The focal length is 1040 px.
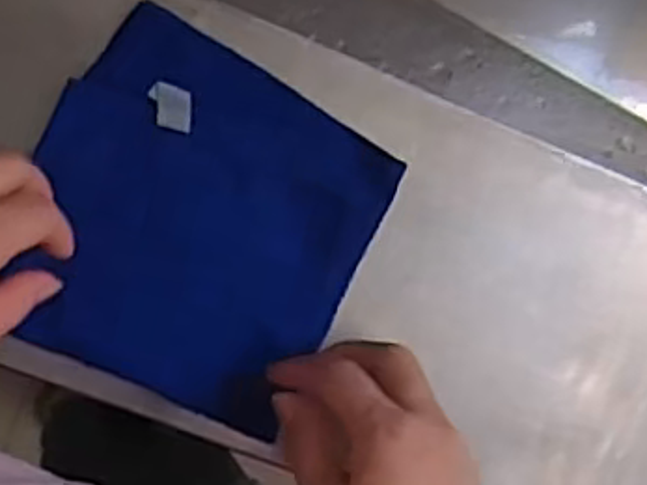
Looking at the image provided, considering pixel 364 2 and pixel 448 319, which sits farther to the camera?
pixel 364 2

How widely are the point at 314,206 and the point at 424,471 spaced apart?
14.0cm

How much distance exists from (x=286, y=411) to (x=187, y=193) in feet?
0.36

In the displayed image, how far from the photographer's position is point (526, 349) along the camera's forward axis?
52.3cm

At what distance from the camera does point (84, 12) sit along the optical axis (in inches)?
18.96

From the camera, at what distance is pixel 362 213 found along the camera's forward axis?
1.660 feet

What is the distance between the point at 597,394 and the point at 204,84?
251 mm

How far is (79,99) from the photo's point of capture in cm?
47.8

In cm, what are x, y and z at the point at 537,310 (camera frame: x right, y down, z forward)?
(10.7, 3.4, 52.4)

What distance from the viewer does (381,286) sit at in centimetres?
51.7

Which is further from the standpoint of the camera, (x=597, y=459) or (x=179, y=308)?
(x=597, y=459)

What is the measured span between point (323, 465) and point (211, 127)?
16.4cm

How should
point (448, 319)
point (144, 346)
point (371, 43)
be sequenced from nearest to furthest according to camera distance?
point (144, 346), point (448, 319), point (371, 43)

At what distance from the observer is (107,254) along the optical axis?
0.47 metres

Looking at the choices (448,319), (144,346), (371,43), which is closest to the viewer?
(144,346)

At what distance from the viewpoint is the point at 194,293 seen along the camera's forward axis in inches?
18.87

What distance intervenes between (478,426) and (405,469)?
0.361 ft

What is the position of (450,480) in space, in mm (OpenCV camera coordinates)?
(51, 95, 421)

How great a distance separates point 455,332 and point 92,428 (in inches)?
8.72

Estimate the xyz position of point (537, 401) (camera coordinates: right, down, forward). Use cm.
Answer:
(10.7, 8.0, 52.4)

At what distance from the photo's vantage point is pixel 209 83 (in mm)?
491

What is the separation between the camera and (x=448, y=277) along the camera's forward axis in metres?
0.52
